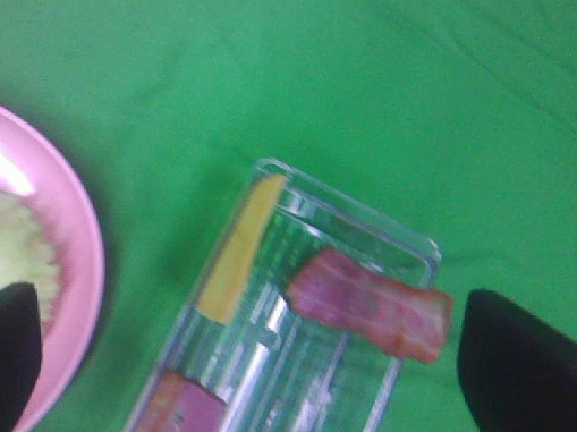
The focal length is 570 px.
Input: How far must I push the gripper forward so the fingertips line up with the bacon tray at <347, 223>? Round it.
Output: Looks like 23 cm.
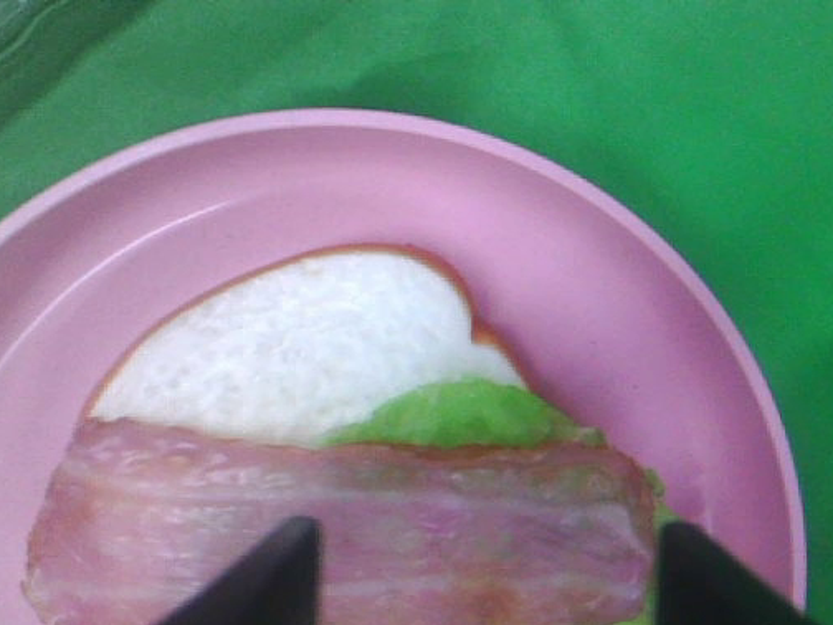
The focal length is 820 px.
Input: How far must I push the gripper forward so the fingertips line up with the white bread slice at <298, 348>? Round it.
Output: Looks like 7 cm.
